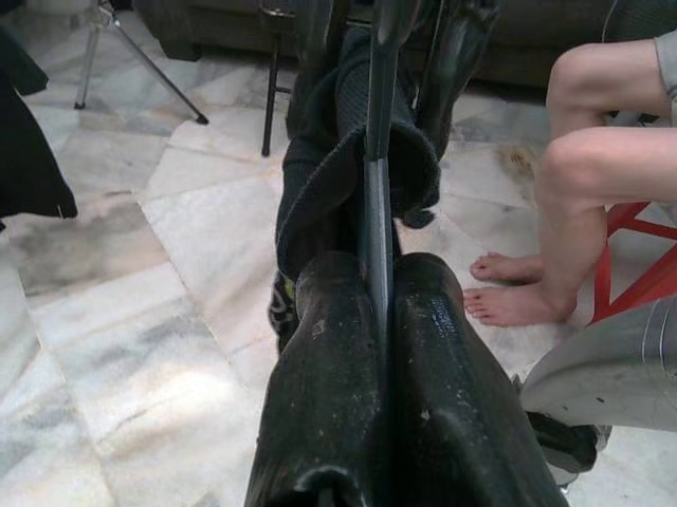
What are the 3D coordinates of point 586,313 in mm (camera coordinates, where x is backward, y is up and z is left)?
(-949, -132, -540)

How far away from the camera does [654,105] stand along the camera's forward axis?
67.2 centimetres

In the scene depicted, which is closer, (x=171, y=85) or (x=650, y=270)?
(x=650, y=270)

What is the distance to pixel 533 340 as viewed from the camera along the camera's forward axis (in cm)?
92.6

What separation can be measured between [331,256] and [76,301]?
1069mm

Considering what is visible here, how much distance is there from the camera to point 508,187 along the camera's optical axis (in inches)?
46.74

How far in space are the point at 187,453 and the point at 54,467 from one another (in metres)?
0.233

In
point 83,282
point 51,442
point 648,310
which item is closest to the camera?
point 648,310

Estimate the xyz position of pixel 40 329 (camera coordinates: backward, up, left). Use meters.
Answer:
(-0.930, -0.164, 0.657)

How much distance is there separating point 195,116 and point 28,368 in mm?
835

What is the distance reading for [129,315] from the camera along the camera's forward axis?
950 millimetres

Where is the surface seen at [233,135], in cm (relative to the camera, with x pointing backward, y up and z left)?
(-132.6, 36.5, 33.8)

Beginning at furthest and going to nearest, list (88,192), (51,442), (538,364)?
(88,192), (51,442), (538,364)

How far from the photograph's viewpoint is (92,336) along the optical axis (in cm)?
91.9

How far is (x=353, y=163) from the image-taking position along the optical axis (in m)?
0.105

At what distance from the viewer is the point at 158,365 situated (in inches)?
34.62

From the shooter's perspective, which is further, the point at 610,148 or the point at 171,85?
the point at 171,85

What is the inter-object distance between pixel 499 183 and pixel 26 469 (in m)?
1.234

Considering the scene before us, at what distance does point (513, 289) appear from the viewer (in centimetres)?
92.7

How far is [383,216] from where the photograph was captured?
0.088 metres

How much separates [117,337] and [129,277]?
0.512 ft

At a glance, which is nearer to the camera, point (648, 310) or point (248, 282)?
point (648, 310)

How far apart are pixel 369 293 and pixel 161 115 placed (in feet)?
4.967
